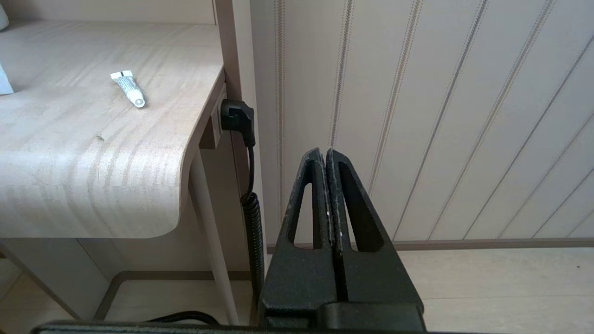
### Pick the nearer of the spot at column 374, row 15 and the spot at column 506, row 144.
the spot at column 374, row 15

### How far away from the viewer does the spot at column 539, row 27 sit?
580 mm

### Which of the spot at column 130, row 273 and the spot at column 176, row 142 is at the front, depth-wise?
the spot at column 176, row 142

### Is the gap between the camera and the spot at column 475, row 22 smaller than 1000 mm? Yes or no?
yes

### In the actual world, the table located at column 93, row 176 is how far from the spot at column 506, row 144?
873 mm

### How far off is the table located at column 93, row 176 from whoever took this picture?
222 mm

### Camera distance of the spot at column 152, row 204?
225 mm

